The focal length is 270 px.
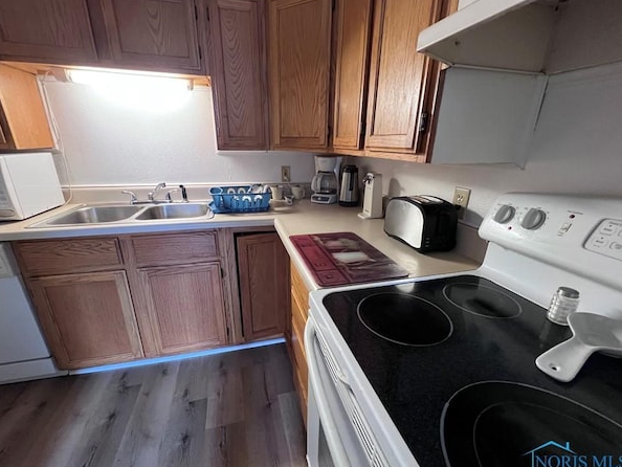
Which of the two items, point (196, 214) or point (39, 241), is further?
point (196, 214)

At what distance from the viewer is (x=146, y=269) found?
1504mm

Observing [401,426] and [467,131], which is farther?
[467,131]

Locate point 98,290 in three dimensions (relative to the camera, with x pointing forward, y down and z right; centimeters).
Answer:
(147, 31, -116)

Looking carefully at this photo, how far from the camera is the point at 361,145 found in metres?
1.30

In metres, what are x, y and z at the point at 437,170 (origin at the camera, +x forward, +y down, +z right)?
(1.23, -0.28, 0.56)

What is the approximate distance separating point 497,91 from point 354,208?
1035 millimetres

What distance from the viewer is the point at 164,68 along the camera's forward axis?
1495 millimetres

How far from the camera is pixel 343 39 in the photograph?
1375 mm

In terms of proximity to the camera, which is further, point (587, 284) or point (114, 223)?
point (114, 223)

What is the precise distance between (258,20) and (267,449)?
2187mm

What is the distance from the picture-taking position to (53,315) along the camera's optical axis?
144 cm

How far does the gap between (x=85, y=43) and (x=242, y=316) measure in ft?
5.52

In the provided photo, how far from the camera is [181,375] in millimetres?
1610

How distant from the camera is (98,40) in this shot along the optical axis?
4.58 ft

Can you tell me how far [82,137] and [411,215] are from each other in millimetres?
2037

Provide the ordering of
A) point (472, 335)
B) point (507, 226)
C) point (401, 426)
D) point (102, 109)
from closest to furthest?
1. point (401, 426)
2. point (472, 335)
3. point (507, 226)
4. point (102, 109)

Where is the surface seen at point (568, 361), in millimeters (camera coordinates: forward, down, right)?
(511, 240, 478)

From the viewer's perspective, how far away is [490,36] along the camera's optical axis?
2.32 ft

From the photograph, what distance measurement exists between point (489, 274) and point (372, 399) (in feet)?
2.10

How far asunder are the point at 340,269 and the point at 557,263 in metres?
0.55

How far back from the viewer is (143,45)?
1.45 metres

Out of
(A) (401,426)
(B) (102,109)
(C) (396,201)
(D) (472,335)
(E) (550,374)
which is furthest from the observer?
(B) (102,109)
